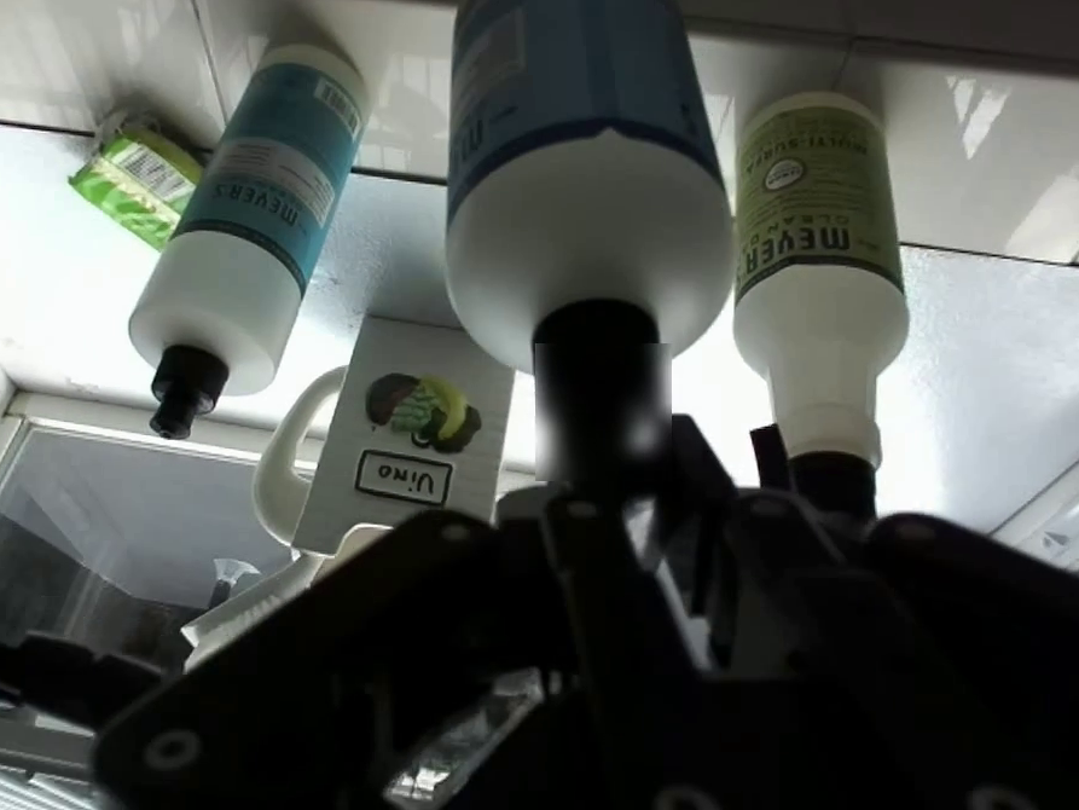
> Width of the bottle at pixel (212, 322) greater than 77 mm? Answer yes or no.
no
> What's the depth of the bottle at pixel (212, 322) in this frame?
about 348 mm
